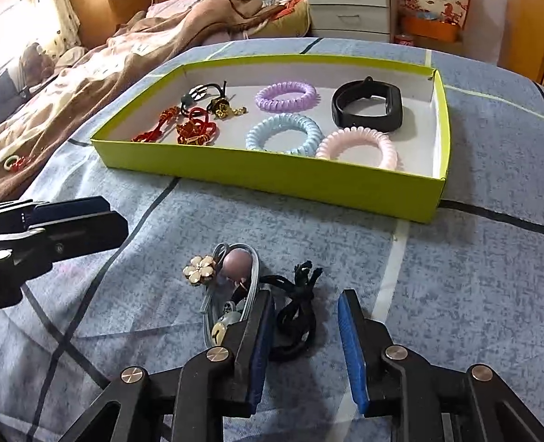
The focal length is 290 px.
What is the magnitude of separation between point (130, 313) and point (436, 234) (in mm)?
170

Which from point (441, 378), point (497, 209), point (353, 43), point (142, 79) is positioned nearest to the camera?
point (441, 378)

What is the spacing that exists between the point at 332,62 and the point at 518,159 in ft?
0.588

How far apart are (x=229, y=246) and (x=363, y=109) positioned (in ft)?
0.501

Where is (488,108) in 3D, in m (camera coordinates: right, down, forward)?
(0.196, -0.108, 0.193)

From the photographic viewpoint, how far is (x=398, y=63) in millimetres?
201

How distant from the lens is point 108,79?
2.256 feet

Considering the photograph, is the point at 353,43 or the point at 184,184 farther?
the point at 353,43

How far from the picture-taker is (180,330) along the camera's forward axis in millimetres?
128

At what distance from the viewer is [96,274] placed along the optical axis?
15.8 centimetres

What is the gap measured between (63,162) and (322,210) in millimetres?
308

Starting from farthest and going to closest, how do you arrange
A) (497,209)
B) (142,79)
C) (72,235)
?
(142,79) → (497,209) → (72,235)

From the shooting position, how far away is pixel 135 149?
0.190 meters

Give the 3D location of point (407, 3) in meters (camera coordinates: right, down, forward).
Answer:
(0.652, -1.133, 1.034)

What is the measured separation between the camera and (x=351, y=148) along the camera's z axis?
18.1cm

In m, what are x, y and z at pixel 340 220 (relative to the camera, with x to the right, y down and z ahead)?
(0.036, 0.000, 0.150)

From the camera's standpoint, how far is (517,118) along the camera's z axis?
0.178 m

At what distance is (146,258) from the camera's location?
15.9 cm

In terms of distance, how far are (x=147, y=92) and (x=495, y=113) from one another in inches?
13.59

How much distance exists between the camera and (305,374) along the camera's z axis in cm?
10.5

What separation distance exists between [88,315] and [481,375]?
0.190 meters

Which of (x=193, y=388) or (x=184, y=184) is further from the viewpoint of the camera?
(x=184, y=184)

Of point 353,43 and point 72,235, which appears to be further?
point 353,43
